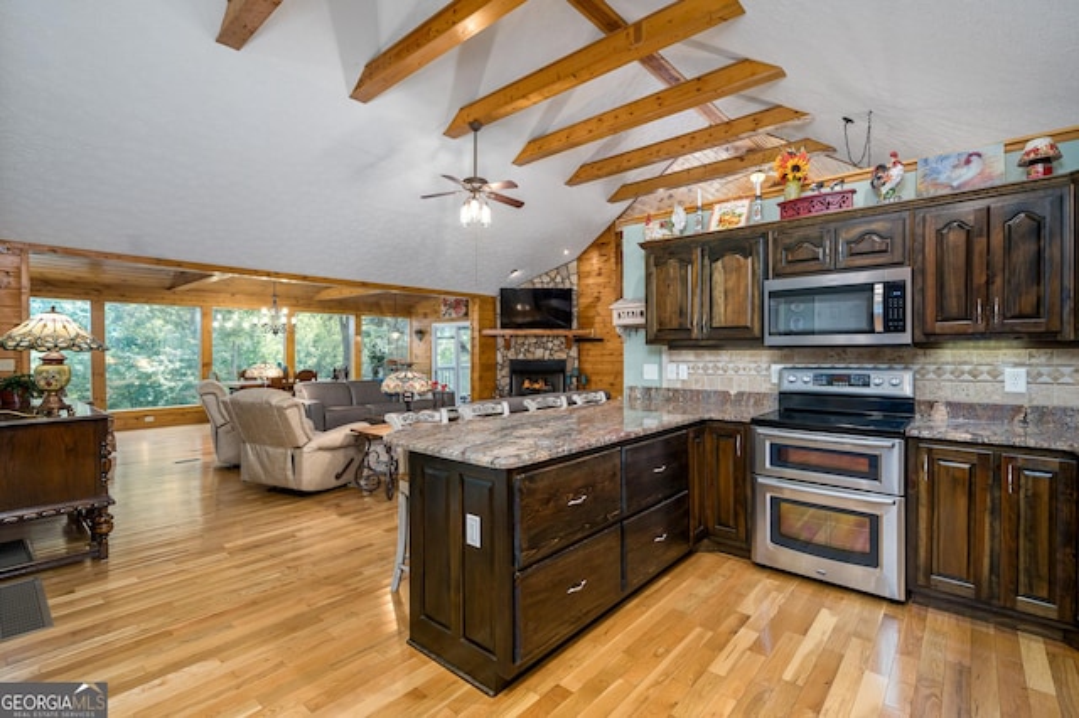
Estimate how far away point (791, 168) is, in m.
3.066
